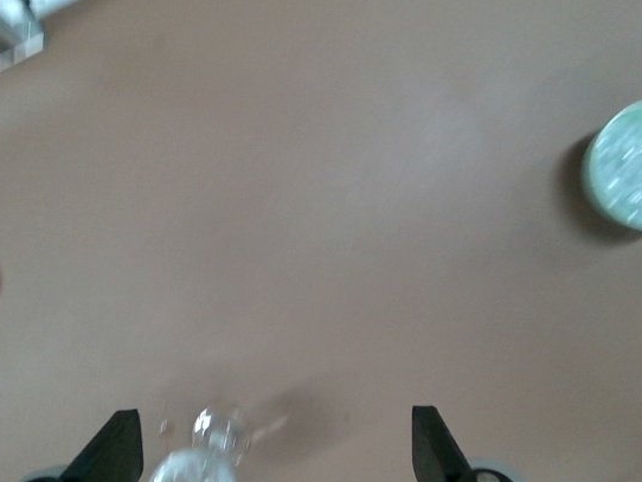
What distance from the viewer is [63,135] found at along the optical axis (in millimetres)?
528

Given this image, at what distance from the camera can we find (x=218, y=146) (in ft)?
1.745

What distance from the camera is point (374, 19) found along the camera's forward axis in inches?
21.33

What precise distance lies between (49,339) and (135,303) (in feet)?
0.360

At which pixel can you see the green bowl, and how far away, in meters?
[637, 180], 0.505 meters

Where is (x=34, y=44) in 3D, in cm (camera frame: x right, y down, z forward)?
(-33.7, -23.2, 53.0)

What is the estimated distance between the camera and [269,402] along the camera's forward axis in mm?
524

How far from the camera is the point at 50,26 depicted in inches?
20.92

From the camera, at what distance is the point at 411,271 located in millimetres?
533

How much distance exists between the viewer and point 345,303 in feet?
1.737

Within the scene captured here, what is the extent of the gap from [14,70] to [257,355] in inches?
17.35

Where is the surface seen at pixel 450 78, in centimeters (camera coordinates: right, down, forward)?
(15.1, -19.0, 54.2)

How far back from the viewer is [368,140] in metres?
0.537

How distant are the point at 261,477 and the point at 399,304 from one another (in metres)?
0.256

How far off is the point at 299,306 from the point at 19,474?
380 mm
